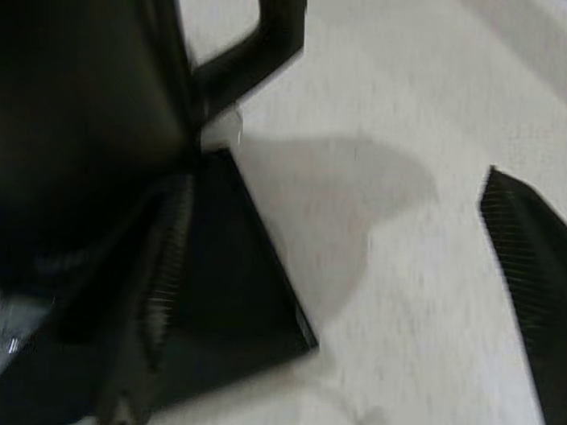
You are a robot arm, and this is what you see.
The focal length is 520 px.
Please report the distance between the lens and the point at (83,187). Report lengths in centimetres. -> 20.0 centimetres
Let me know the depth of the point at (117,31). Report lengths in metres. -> 0.166 metres
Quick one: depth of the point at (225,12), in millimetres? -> 376 millimetres
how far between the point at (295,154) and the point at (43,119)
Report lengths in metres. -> 0.166 metres
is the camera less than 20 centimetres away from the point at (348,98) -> no
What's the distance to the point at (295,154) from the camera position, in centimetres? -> 31.1 centimetres
